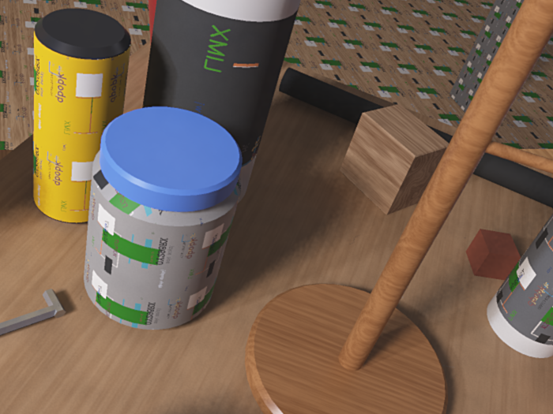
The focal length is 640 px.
Estimate the real-world distance between the spot at pixel (90, 224) and the hex key at (31, 317). Measure in centimeters. 6.5 cm
Can you tell me which is farther away, the spot at pixel (424, 388) or the spot at pixel (434, 201)? the spot at pixel (424, 388)
Can you tell how far the hex key at (31, 317) is from the camera? Measure in centimeters. 36.2 cm
The block at (492, 254) vs the can at (74, 104), which is nearer the lens? the can
Looking at this photo, is the spot at pixel (90, 224) or the spot at pixel (196, 105) farther from where the picture was taken? the spot at pixel (196, 105)
camera to the spot at pixel (453, 160) distance pls
Measure in centimeters. 28.1 cm
